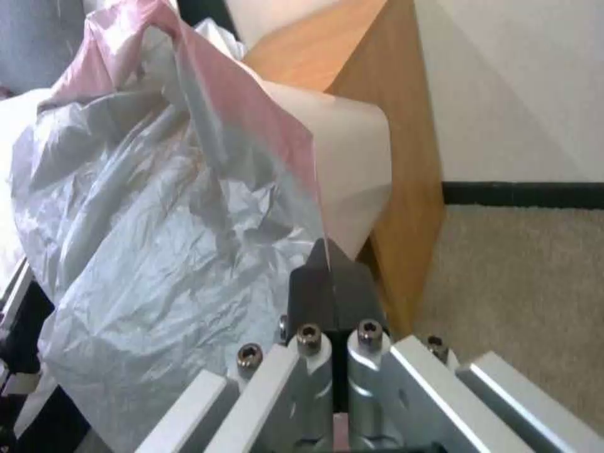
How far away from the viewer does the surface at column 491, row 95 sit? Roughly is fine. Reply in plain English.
It's 0.64 meters away.

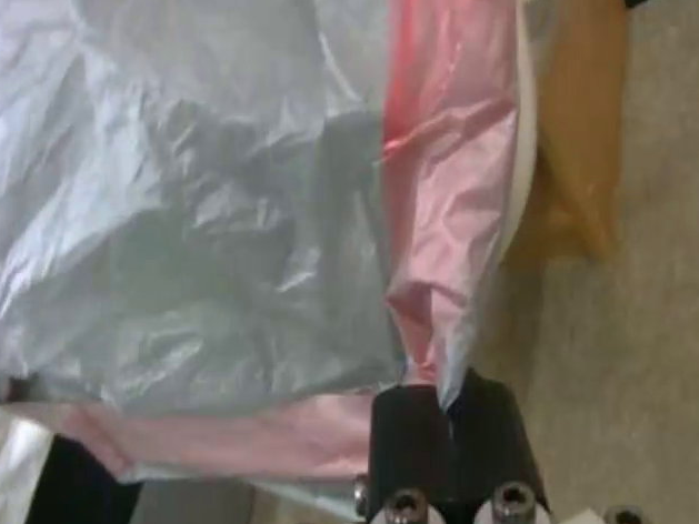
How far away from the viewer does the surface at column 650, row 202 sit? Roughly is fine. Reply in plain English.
It's 0.61 meters away.

